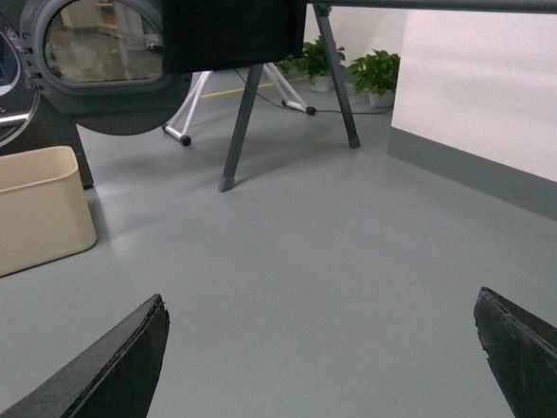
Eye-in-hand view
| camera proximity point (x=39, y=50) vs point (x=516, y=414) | point (x=516, y=414) |
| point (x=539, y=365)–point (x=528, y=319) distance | 10 mm |
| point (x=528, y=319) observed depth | 82 mm |
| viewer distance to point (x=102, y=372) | 71 mm |
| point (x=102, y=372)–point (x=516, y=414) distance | 89 mm |
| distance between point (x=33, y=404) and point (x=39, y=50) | 1202 mm |
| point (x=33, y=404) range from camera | 64 mm |
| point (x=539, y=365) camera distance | 76 mm |
